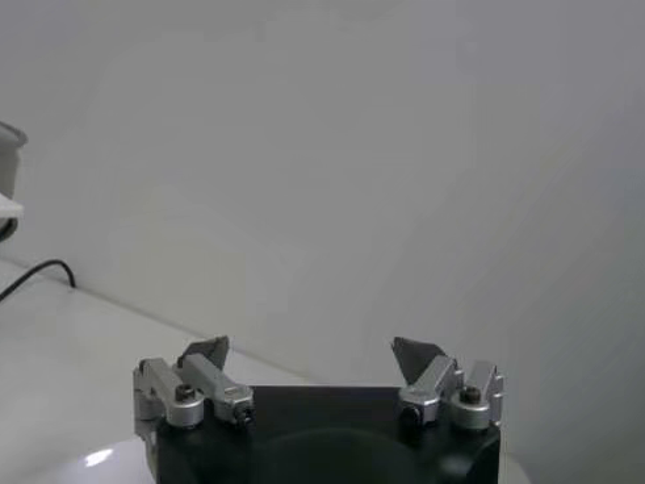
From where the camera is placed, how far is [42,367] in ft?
1.336

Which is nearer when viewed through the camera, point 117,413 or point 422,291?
point 117,413

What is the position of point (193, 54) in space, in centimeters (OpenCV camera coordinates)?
(-16.1, -23.3, 52.4)

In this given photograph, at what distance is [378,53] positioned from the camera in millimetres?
485

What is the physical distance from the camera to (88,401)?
383 mm

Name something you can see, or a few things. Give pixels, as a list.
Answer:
- black cable (22,280)

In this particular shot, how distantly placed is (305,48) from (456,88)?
0.579ft

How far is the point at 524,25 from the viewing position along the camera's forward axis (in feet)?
1.496

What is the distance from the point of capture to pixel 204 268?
1.840 ft

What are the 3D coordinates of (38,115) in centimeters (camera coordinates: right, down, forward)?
(-39.9, -17.8, 57.4)

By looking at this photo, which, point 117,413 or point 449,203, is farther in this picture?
point 449,203

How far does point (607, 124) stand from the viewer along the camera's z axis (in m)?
0.456

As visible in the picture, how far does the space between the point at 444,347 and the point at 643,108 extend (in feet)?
1.048

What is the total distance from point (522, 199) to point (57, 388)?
0.509 metres

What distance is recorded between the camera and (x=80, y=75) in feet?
1.819

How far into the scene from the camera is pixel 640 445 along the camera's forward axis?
19.64 inches

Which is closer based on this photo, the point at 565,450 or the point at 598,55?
the point at 598,55

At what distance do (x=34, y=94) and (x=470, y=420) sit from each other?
67.3 centimetres
